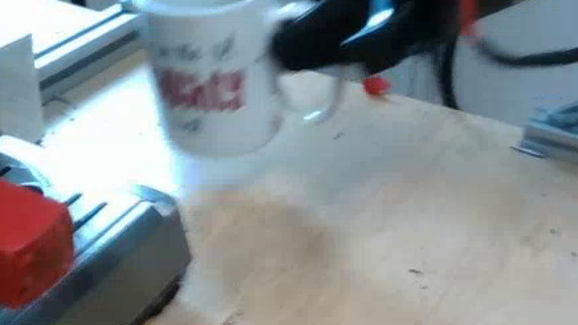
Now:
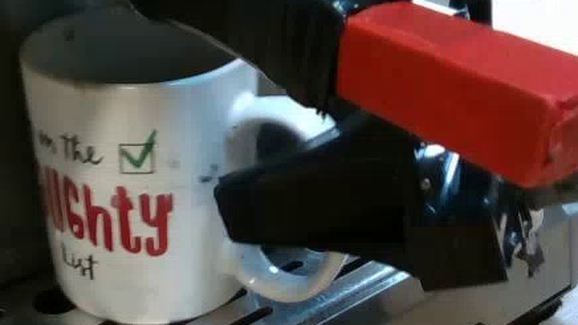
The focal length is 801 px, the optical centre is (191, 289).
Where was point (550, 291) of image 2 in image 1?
[165, 281]
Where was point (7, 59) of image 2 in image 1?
out of view
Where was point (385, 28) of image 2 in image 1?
out of view
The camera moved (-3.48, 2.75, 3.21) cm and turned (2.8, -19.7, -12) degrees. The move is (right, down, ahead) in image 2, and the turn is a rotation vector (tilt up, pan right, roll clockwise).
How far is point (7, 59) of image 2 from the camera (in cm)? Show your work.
Match in image 1: out of view, so can't triangulate
Estimated depth ≈ 29.6 cm
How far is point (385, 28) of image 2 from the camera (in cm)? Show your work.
Match in image 1: out of view, so can't triangulate
Estimated depth ≈ 14.6 cm
